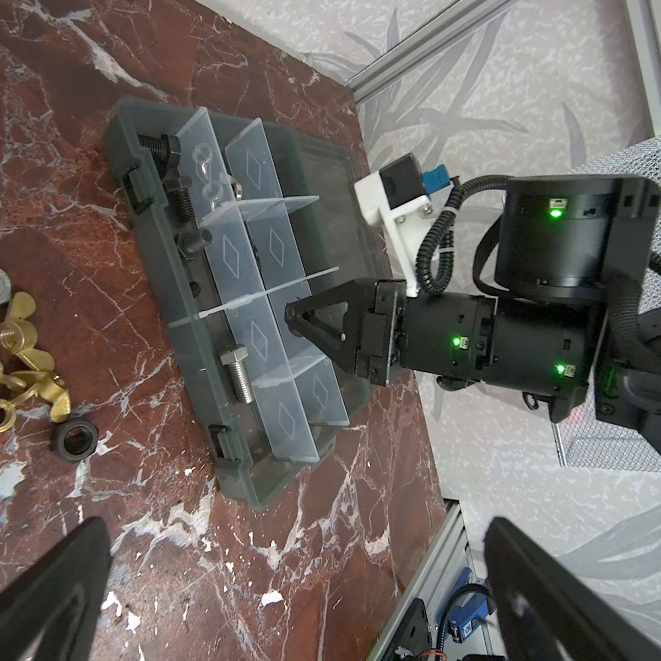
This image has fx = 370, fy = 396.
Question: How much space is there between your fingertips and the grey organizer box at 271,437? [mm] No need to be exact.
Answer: 263

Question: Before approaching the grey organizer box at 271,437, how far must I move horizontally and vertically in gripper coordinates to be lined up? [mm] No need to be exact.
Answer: left 24, then down 156

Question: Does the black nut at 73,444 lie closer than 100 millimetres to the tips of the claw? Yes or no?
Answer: No.

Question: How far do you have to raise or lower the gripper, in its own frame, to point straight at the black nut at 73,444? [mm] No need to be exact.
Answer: down 81

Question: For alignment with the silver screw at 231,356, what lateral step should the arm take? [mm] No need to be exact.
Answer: left 56

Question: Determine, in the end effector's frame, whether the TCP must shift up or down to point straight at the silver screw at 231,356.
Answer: down

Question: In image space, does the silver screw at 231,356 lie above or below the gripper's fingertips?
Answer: Above.

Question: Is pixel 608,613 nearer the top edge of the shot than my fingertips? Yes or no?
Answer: No.

